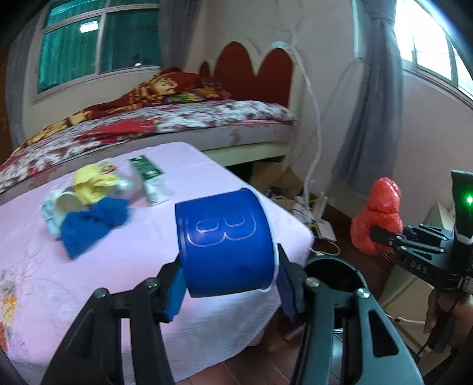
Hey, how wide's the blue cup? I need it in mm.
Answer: 51 mm
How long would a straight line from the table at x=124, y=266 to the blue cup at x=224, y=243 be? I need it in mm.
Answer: 179 mm
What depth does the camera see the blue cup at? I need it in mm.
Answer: 94 mm
